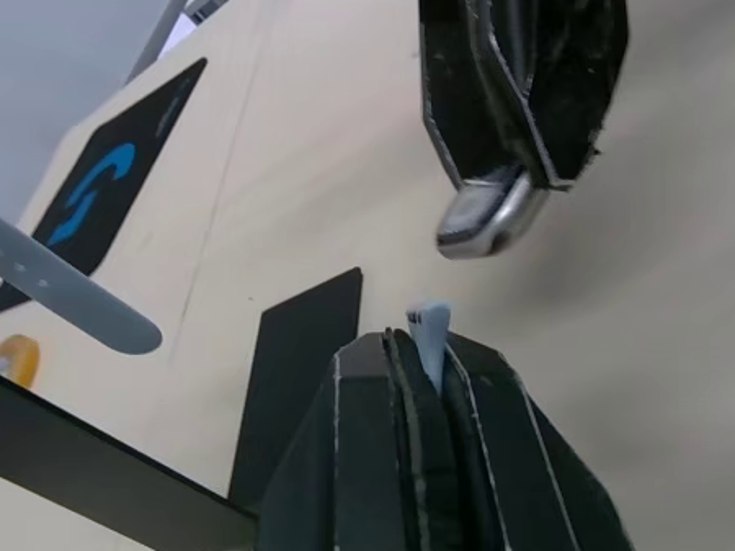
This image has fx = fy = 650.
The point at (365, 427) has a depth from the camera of 6.6 cm.
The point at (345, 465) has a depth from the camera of 6.2 cm.
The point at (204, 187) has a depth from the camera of 42.9 cm.
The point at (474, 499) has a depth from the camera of 6.1 cm.
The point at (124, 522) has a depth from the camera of 17.0 cm.
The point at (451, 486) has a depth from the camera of 6.4 cm.
